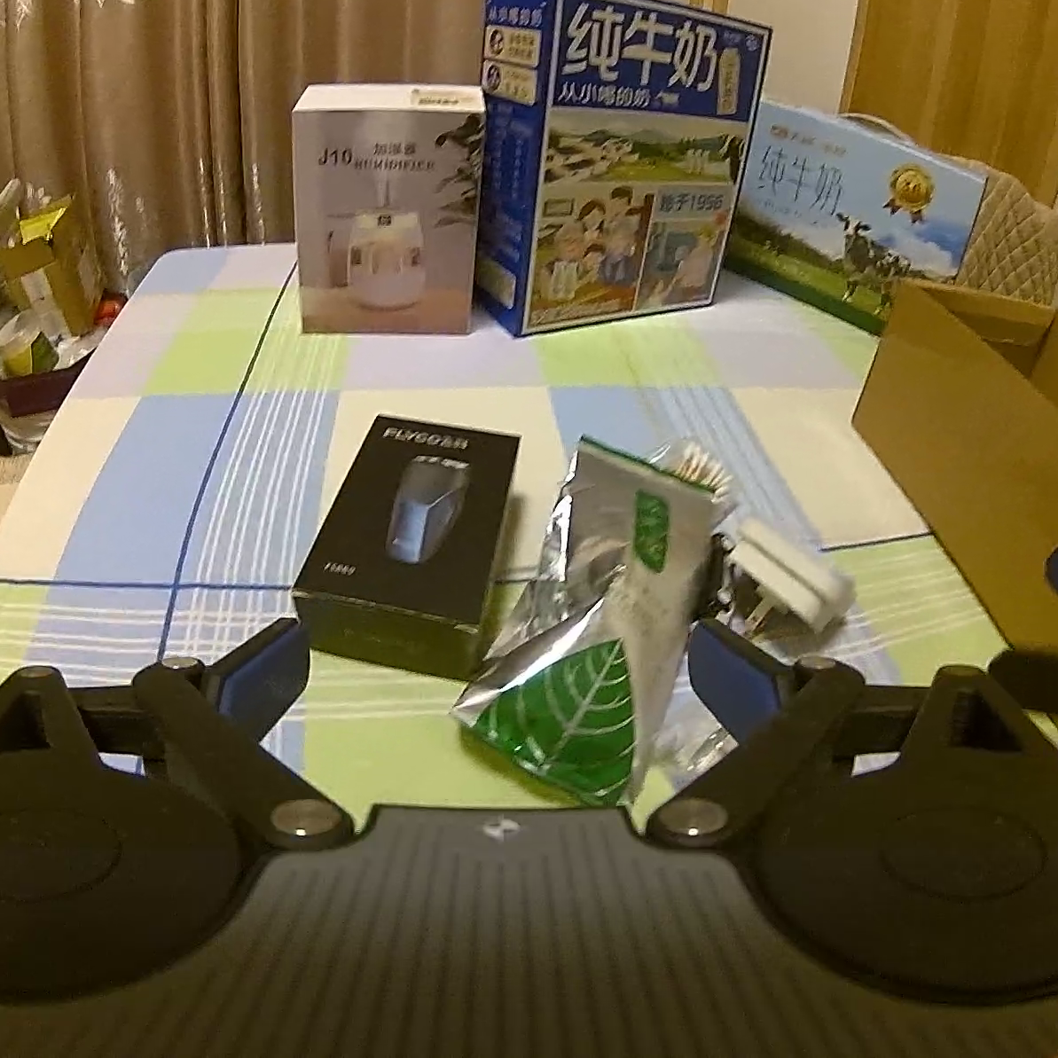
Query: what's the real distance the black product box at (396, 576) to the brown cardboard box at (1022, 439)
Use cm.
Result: 34.6 cm
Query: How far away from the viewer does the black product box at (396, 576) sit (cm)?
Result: 26.9 cm
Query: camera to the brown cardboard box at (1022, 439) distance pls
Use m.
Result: 0.289 m
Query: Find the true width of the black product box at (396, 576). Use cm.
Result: 7.9 cm
